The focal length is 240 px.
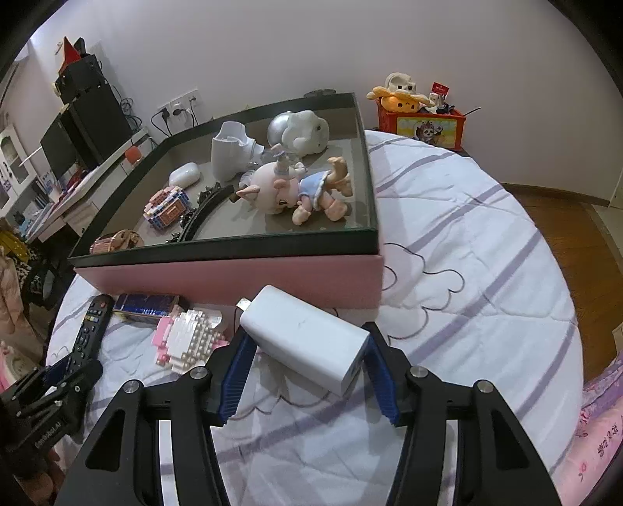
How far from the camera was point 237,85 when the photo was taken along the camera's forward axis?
31.25 inches

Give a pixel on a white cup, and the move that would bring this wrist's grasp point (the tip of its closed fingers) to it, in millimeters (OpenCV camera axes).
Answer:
(230, 156), offset (-77, -145, 82)

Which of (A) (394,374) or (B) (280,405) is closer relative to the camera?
(A) (394,374)

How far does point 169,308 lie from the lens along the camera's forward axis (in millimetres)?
145

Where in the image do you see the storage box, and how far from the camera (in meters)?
(234, 274), 0.119 meters

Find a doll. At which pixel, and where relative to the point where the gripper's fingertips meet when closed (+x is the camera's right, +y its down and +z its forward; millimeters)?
[296,191], offset (-8, -90, 35)

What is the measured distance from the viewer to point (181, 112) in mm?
853

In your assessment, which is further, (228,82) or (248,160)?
(228,82)

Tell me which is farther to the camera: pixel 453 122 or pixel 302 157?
pixel 453 122

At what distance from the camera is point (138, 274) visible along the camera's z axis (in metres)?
0.137

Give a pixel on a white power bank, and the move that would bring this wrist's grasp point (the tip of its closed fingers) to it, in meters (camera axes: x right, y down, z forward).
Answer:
(308, 343), offset (-0.001, -0.007, -0.040)

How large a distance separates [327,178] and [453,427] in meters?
0.168

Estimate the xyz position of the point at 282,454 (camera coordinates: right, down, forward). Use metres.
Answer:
(-0.012, 0.091, 0.090)

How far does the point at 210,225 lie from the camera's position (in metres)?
0.202

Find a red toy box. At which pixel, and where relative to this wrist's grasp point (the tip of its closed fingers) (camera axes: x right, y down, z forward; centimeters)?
(421,123), offset (41.4, -55.8, 55.8)

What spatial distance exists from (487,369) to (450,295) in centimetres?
4.9

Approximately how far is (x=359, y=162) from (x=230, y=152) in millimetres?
126

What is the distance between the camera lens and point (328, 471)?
0.081 metres

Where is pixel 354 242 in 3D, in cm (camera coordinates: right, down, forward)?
(1.9, -0.9, 9.3)

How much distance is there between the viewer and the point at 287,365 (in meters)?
0.111

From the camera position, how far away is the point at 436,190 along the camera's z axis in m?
0.173

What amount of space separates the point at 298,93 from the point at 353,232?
1.039m
